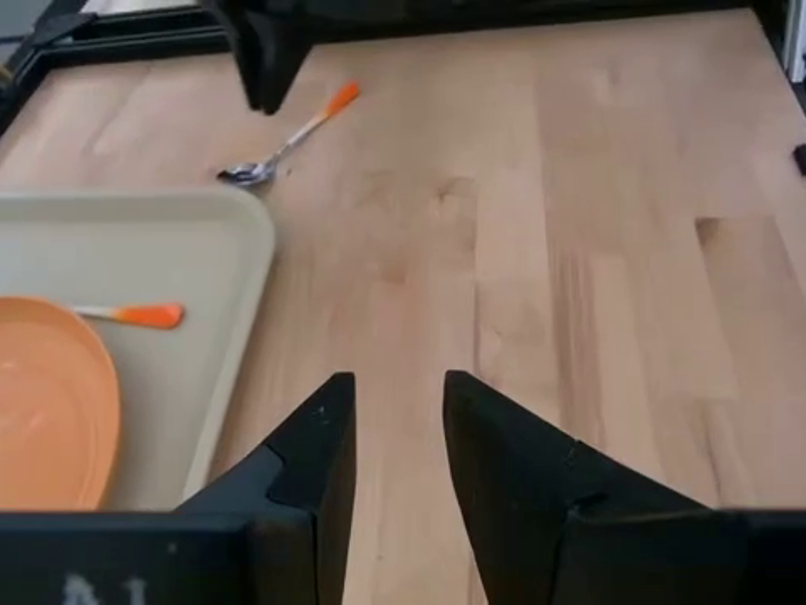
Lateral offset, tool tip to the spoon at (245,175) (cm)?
9.8 cm left, more or less.
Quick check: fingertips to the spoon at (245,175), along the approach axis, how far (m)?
0.371 m ahead.
